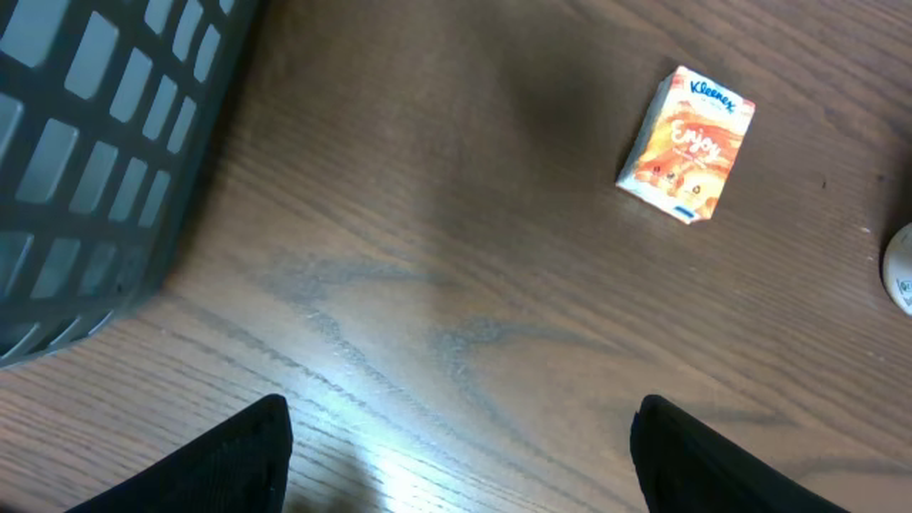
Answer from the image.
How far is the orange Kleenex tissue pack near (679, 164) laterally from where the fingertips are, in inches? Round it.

5in right, roughly.

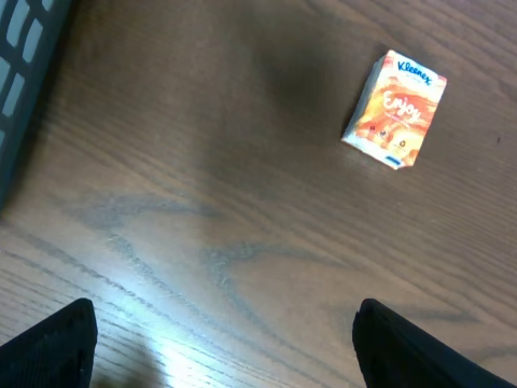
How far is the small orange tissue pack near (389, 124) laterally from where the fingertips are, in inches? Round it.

5in right, roughly.

